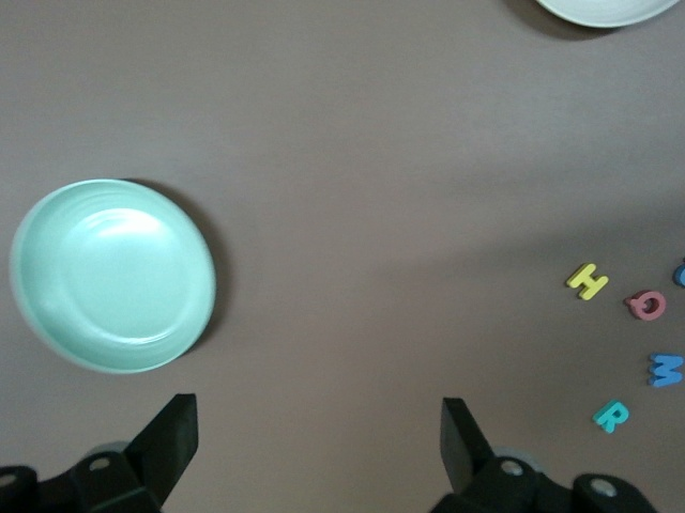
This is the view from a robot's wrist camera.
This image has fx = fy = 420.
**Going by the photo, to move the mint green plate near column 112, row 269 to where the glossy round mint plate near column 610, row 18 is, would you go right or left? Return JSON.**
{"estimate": "right"}

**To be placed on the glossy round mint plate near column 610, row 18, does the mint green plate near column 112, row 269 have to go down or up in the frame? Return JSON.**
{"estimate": "up"}

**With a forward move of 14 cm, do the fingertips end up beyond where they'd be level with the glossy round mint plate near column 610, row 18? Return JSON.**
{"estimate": false}

